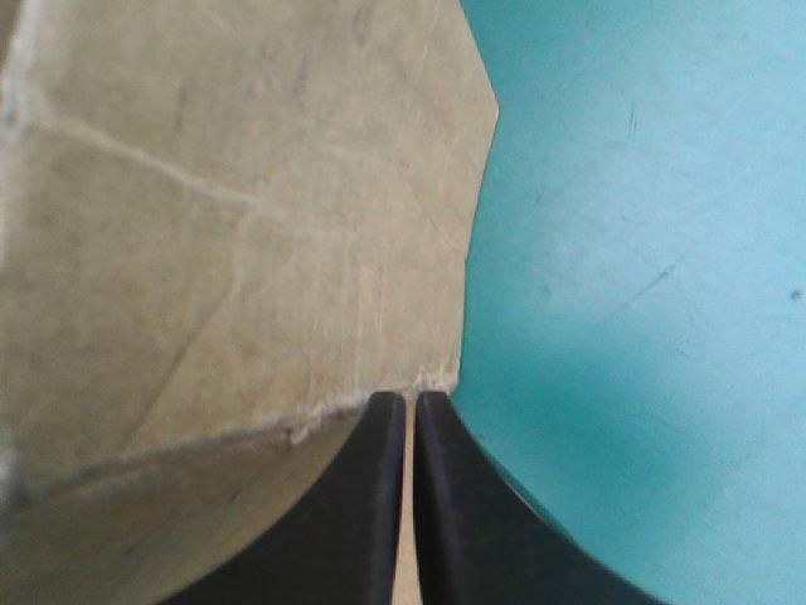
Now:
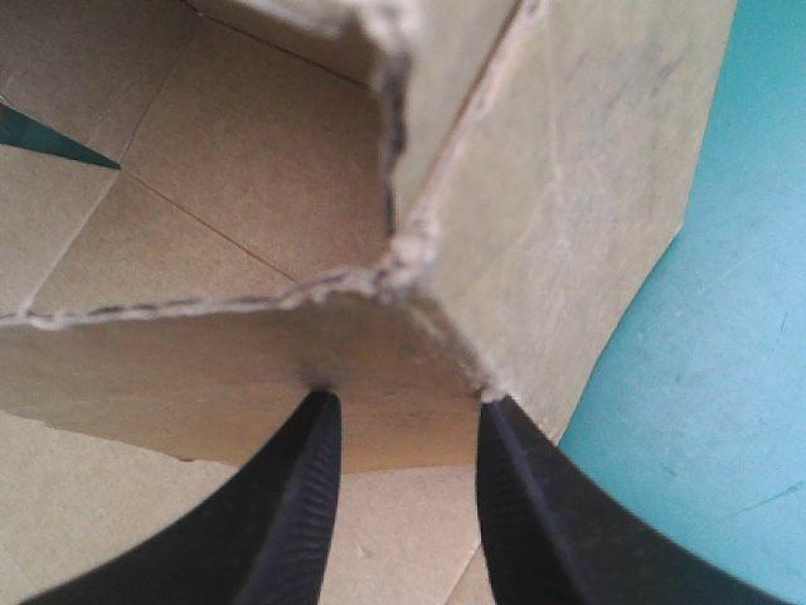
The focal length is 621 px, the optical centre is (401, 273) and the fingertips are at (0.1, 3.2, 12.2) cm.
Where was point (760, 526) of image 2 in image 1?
[638, 319]
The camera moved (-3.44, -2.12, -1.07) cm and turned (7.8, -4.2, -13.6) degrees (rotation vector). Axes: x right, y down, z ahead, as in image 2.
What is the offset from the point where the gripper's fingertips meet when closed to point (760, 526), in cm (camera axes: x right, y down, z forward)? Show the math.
Match in image 1: (638, 319)
Lens distortion: small
Corrected for the turn = (638, 319) rotated by (-7.8, 4.2, 13.6) degrees = (669, 471)
Parallax in x = 669 - 760 = -91 px
Pixels from centre = 669 - 401 = 268 px
Depth = (focal length * move right - pixels from centre * move ahead) / parallax = (621 * (-3.44) - 268 * (-1.07)) / (-91) = (-2136.24 - (-286.76)) / (-91) = -1849.48 / (-91) = 20.3 cm
Right of the camera ≈ 11.6 cm
Down from the camera ≈ 8.2 cm
Offset = (right, down, depth) - fingertips = (11.6, 8.2, 20.3) - (0.1, 3.2, 12.2) = (11.5, 5.0, 8.1) cm
Is that point where the fingertips would close? no
